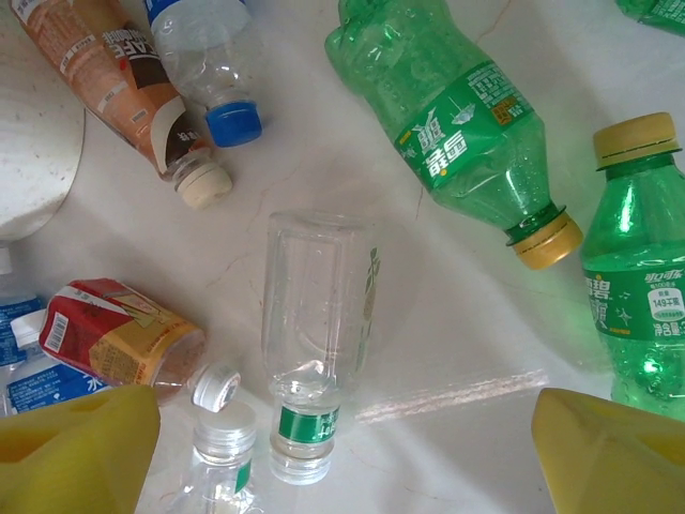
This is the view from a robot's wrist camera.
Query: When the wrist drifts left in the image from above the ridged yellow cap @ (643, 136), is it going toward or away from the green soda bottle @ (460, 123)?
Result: Toward
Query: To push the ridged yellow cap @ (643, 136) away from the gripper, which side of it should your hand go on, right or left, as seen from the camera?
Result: Left
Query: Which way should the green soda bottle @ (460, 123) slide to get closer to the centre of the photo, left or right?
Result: Left
